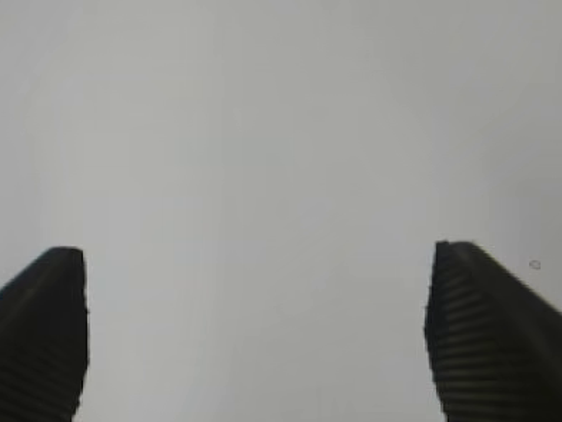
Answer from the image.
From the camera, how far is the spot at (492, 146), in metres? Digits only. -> 0.451
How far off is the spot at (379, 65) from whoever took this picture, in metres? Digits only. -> 0.485
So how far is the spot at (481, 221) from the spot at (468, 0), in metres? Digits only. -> 0.197
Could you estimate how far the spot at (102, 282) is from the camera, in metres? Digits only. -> 0.386
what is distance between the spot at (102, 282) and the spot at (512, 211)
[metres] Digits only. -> 0.242
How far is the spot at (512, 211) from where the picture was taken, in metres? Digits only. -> 0.425
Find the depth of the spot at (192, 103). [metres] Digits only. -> 0.457
